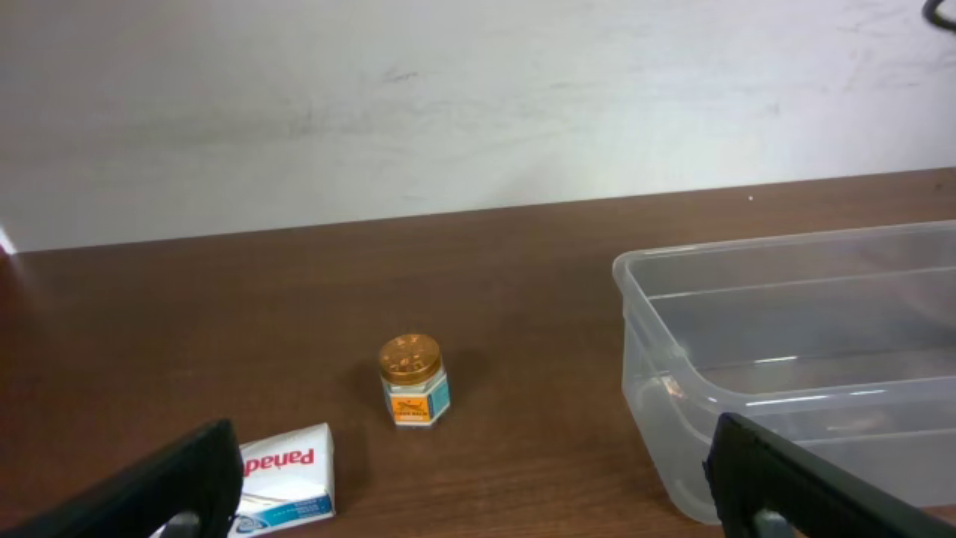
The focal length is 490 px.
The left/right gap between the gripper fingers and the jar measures 4 cm to the left.
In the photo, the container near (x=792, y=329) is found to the right of the gripper.
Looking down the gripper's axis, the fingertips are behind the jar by 17 cm.
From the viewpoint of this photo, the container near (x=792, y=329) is 33 cm away.
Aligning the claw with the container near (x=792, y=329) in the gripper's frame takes 21 cm to the right and 11 cm down.
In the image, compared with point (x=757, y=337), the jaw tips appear lower.
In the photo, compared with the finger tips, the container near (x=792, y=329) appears higher.
